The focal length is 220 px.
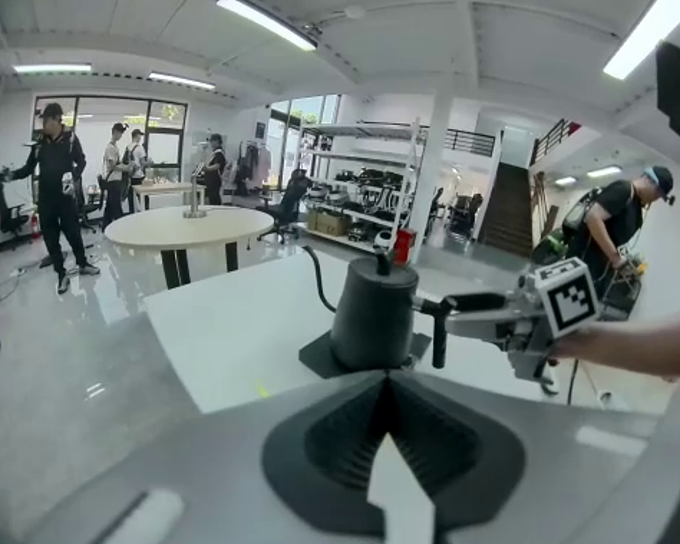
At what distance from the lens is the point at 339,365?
331 mm

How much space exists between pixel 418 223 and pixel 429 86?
2062 mm

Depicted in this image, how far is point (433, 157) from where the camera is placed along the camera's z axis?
2.589 m

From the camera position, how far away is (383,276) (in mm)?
284

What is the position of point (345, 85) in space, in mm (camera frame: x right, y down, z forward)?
(-41, -3196, 3039)

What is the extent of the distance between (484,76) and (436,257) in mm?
2849

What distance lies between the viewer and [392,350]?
29.5 centimetres

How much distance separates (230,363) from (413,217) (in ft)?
10.097

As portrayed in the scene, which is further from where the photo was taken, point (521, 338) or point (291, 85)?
point (291, 85)

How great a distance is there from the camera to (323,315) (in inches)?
19.23

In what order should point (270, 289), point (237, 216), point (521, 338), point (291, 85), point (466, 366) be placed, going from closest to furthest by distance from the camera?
point (521, 338) → point (466, 366) → point (270, 289) → point (237, 216) → point (291, 85)

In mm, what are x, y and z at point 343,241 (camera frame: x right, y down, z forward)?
(48, -447, 3205)

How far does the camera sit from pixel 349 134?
3224mm

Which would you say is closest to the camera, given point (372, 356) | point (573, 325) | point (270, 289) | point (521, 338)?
point (573, 325)

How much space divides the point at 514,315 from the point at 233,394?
390mm

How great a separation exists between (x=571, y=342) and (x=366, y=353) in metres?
0.284

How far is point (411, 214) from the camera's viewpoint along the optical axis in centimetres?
299.1

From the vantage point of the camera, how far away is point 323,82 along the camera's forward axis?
10.513ft

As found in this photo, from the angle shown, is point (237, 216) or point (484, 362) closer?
point (484, 362)

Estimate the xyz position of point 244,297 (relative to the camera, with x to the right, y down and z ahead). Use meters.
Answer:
(-0.228, 0.062, 0.511)

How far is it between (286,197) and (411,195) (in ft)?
5.820

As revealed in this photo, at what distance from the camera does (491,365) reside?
35.5 cm

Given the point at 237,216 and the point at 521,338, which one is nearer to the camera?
the point at 521,338
